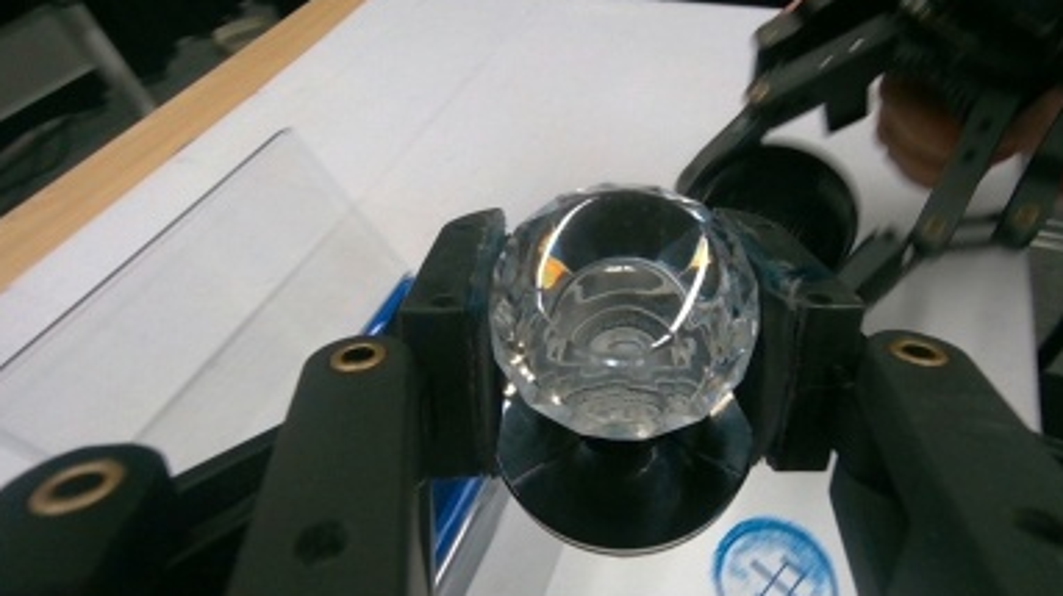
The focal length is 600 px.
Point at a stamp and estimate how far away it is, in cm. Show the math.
Position in the image: (775, 583)
Endpoints: (714, 575), (834, 575)
Size in the image = 834 - 714 = 120 px
True size: about 4.0 cm
Distance from the camera = focal length * true size / size in the image = 600 * 4.0 / 120 = 20.0 cm
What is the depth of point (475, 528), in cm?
22.0
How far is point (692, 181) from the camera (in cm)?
20.6
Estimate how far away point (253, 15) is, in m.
1.940
